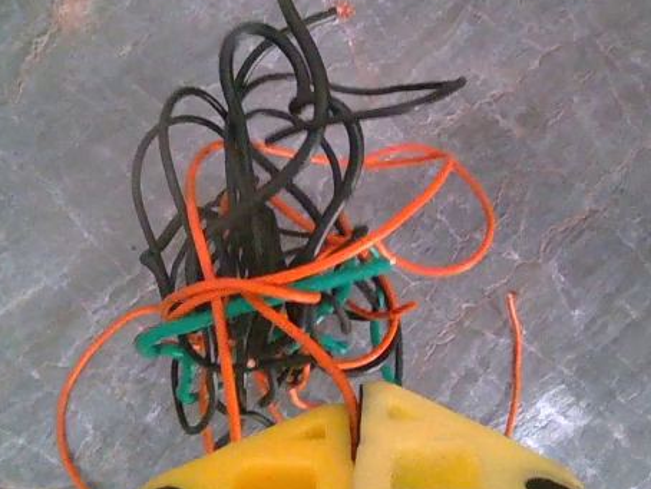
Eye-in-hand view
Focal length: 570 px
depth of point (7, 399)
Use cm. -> 17.0
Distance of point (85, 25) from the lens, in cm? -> 17.6
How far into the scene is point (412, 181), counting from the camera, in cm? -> 19.3
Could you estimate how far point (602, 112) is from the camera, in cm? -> 20.7
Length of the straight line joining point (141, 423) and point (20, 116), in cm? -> 10.0
